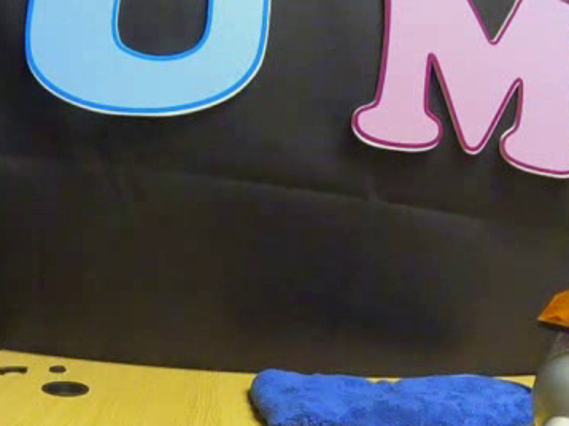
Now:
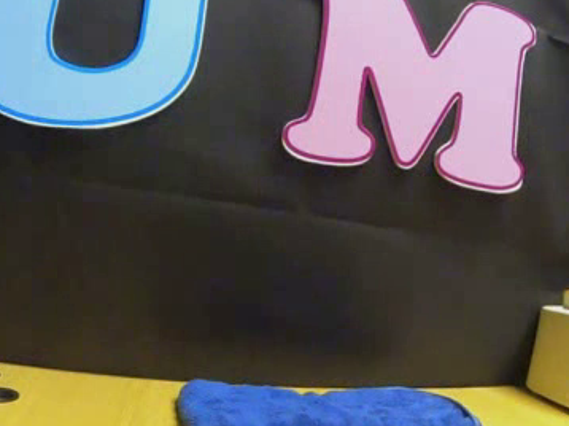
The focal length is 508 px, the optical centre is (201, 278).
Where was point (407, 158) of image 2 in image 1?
[474, 143]
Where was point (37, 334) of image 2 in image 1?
[106, 327]
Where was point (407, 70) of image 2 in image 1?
[469, 57]
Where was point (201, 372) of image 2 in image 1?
[274, 363]
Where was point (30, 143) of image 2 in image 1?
[97, 134]
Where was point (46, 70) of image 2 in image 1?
[114, 59]
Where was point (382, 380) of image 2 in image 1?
[453, 368]
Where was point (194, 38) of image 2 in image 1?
[261, 26]
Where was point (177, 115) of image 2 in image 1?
[246, 102]
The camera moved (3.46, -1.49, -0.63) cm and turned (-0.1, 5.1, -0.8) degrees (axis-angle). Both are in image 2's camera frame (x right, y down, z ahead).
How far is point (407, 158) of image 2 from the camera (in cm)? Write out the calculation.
Match in image 1: (474, 143)
Lens distortion: too large to triangulate
Estimated depth ≈ 58.8 cm
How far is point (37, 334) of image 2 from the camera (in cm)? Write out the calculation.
Match in image 1: (106, 327)
Lens distortion: too large to triangulate
Estimated depth ≈ 62.0 cm
